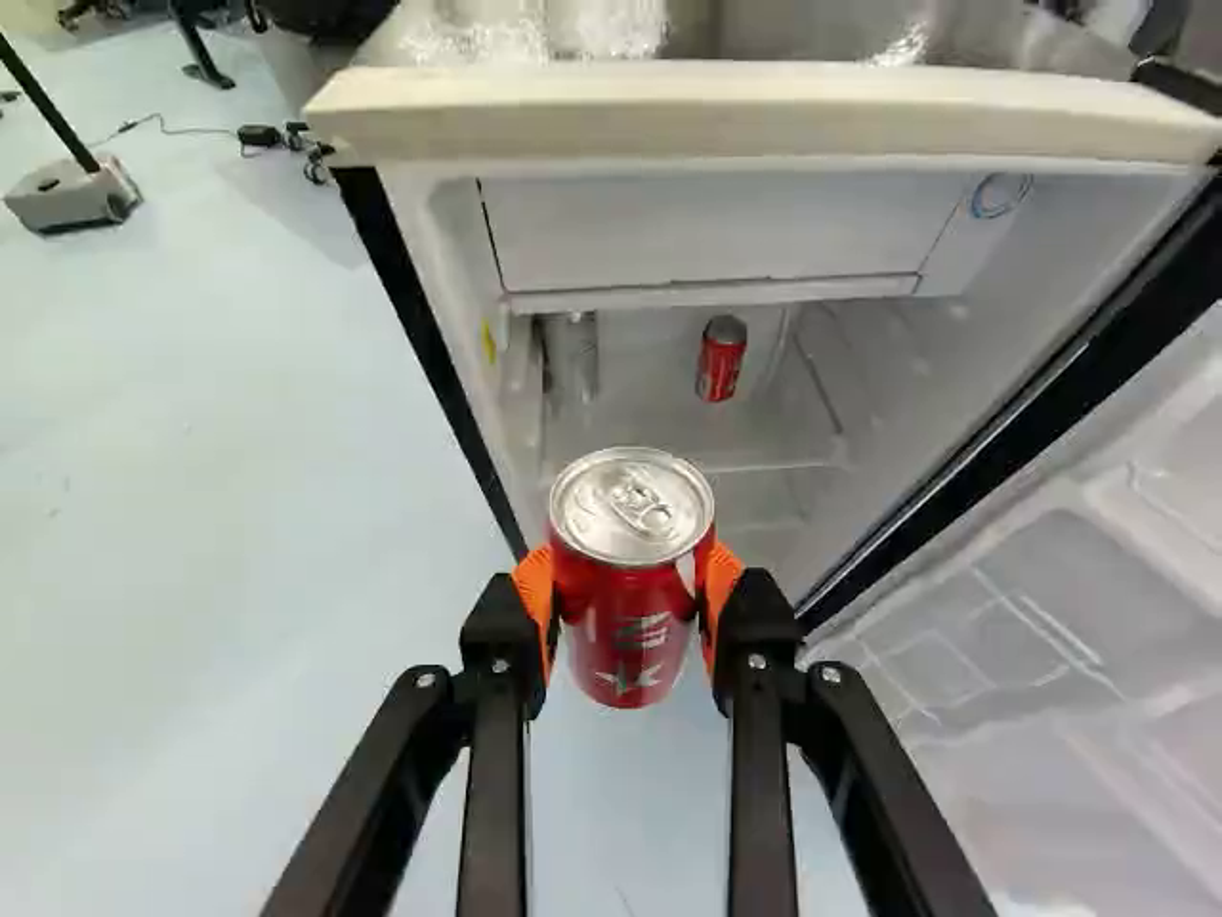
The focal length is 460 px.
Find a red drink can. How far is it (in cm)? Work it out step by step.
Position in the image: (617, 602)
Edge pixels: (554, 577), (703, 577)
Span in the image = 703 - 554 = 149 px
Actual span ≈ 5.1 cm
Distance from the camera = focal length · actual span / span in the image = 460 · 5.1 / 149 = 15.7 cm
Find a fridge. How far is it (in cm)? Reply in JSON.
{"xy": [961, 449], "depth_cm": 42.7}
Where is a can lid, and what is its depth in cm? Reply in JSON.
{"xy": [631, 505], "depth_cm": 16.5}
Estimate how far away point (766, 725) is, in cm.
10.9
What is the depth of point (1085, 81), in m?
0.223
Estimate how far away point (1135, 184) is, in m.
0.245
